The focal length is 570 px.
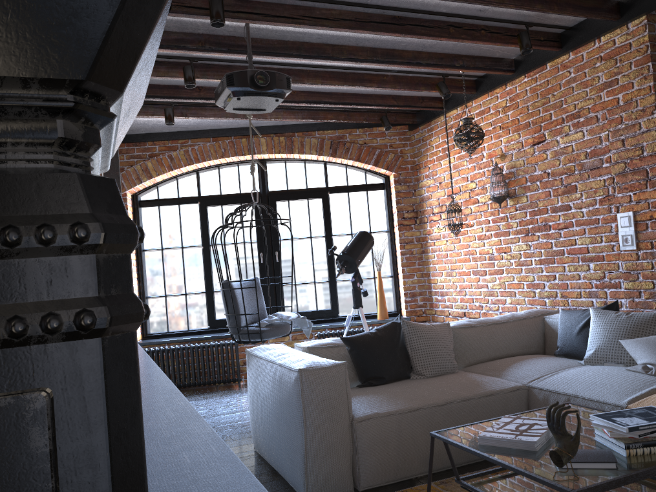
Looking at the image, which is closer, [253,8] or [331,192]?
[253,8]

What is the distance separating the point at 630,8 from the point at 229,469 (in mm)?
4061

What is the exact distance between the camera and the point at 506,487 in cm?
226

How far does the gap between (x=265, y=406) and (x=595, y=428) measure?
1.71 m

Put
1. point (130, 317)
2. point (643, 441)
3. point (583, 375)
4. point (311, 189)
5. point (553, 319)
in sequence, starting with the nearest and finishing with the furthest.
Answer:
point (130, 317) → point (643, 441) → point (583, 375) → point (553, 319) → point (311, 189)

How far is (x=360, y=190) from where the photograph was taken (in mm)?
6610

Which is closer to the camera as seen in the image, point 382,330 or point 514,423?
point 514,423

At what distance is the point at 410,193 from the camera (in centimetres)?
637

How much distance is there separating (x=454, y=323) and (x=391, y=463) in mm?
1437

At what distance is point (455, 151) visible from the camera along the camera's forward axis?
18.6ft

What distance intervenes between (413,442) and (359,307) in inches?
99.9

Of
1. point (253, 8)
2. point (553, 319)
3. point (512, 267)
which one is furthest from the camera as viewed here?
point (512, 267)

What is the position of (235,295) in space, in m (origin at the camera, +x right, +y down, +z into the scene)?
(-0.76, 0.41, 4.68)

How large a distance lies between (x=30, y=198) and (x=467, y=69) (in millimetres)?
4739

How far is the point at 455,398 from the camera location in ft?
10.1

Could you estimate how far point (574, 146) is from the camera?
4.30m

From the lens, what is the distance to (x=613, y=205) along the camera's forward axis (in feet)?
13.2

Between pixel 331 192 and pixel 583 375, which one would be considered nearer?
pixel 583 375

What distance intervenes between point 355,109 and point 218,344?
2.78m

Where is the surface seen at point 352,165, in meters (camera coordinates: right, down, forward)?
(0.28, -0.92, 6.54)

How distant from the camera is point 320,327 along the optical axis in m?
6.16

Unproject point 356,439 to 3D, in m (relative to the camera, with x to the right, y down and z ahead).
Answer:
(0.14, 0.96, 2.84)

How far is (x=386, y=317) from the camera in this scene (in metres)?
6.29
